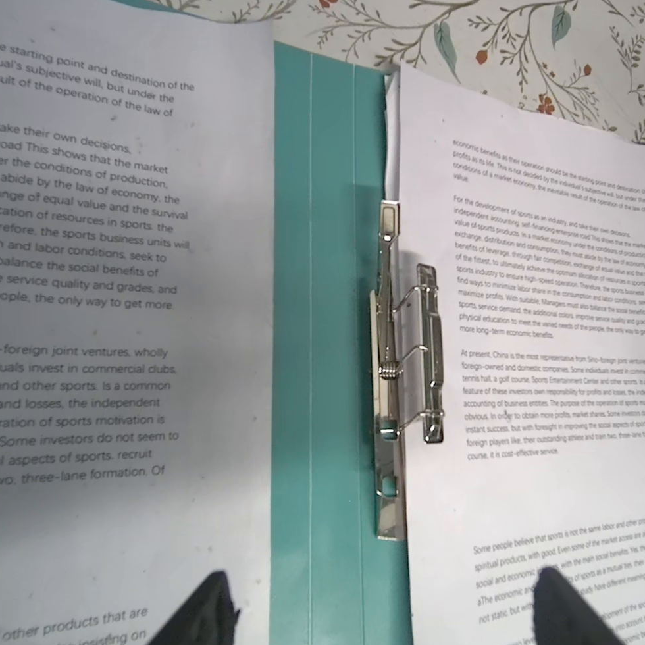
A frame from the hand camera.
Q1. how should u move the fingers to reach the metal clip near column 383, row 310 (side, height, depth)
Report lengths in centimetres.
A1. 0.3 centimeters right / 1.4 centimeters up / 11.4 centimeters forward

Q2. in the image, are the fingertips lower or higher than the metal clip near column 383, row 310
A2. lower

